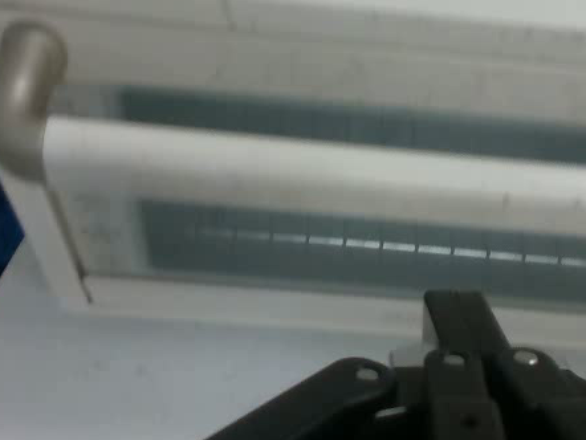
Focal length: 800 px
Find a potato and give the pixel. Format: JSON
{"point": null}
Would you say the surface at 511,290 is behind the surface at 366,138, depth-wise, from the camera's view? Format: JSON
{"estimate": true}
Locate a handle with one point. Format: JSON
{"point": [362, 171]}
